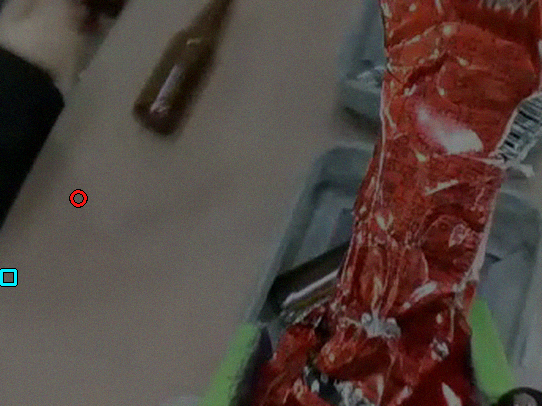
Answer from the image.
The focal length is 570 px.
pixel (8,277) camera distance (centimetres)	60.3
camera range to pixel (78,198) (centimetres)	62.3
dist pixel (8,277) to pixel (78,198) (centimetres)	12.2
